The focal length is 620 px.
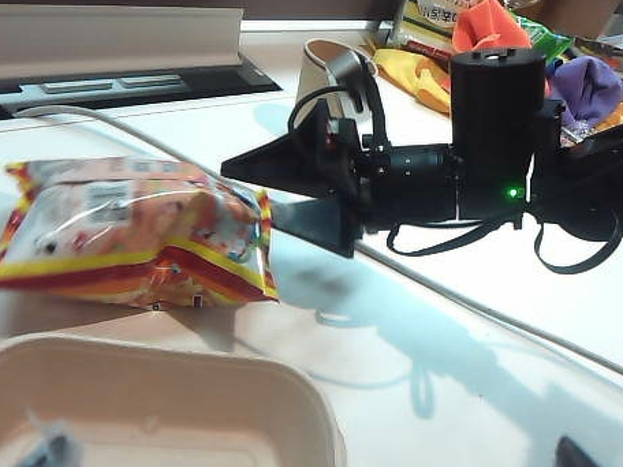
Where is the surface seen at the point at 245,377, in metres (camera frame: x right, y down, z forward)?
(-0.038, 0.083, 0.366)

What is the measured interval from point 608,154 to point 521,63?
0.265ft

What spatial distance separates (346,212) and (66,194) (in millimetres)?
178

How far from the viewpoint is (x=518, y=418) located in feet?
1.500

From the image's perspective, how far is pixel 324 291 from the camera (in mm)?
500

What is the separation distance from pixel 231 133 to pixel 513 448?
39.5 centimetres

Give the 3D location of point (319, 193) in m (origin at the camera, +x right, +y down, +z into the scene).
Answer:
(0.005, -0.028, 0.424)

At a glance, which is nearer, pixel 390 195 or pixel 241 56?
pixel 390 195

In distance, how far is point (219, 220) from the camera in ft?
1.302

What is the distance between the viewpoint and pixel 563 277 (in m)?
0.623

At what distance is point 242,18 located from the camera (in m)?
0.805

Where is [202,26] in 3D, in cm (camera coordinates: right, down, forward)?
(-12.5, -23.9, 72.4)

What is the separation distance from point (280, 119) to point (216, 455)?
41.4 centimetres

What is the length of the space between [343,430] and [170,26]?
19.36 inches

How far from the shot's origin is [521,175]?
395mm

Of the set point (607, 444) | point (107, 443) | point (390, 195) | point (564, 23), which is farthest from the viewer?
point (564, 23)

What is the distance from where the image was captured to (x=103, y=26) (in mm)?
645

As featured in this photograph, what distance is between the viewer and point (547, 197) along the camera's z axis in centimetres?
39.6

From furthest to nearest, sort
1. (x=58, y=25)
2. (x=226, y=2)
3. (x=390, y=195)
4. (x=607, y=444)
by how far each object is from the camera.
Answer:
(x=226, y=2)
(x=58, y=25)
(x=607, y=444)
(x=390, y=195)

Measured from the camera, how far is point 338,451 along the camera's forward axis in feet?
1.095

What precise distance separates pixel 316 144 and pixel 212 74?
365 millimetres

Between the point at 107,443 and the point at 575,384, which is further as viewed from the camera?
the point at 575,384

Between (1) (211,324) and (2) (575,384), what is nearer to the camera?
(1) (211,324)
